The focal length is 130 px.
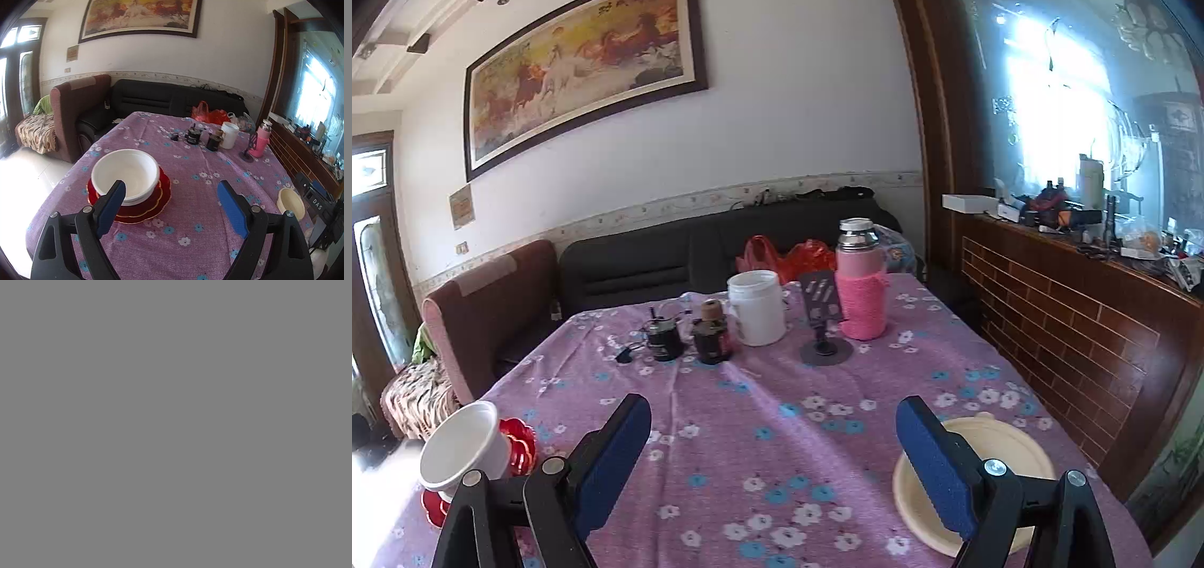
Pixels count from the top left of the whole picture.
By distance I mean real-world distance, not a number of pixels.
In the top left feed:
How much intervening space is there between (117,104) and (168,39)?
112.2cm

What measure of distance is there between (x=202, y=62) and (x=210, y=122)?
905 mm

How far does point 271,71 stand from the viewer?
118.5 centimetres

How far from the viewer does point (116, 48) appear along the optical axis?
4.703 feet

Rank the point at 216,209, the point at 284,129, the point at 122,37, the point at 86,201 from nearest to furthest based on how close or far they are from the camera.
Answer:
the point at 86,201 → the point at 216,209 → the point at 284,129 → the point at 122,37

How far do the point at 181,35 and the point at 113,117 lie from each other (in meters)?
1.405

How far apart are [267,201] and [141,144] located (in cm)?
52.3

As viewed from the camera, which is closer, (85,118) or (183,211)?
(183,211)

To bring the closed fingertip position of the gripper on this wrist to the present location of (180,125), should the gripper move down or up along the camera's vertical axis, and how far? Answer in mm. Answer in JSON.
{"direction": "up", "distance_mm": 142}

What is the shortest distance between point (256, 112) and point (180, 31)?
1634mm

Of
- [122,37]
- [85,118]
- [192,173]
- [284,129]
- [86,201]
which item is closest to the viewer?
[86,201]

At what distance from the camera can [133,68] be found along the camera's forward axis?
159.8 cm

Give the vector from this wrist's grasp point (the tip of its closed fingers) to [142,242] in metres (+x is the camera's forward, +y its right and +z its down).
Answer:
(0.084, -0.061, 0.166)

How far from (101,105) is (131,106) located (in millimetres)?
405

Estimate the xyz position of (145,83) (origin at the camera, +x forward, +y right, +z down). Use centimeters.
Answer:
(155.7, -34.4, -79.7)

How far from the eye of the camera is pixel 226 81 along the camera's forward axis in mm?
1595

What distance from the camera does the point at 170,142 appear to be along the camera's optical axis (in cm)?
56.8

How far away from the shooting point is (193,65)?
1535 mm

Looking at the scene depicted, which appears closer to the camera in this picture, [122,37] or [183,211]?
[183,211]

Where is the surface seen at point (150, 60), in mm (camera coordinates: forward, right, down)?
(1531, -298, -1169)

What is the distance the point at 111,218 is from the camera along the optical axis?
7.3cm

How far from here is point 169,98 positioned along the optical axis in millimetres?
1549

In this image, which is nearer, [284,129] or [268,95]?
[284,129]

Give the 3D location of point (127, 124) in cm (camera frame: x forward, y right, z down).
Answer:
(63.8, -22.6, -10.5)

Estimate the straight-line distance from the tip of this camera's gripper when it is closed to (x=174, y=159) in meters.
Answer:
0.342

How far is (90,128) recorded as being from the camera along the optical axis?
117.8cm

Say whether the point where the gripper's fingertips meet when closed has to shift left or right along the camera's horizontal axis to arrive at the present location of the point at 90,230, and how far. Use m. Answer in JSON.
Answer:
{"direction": "left", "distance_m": 0.044}
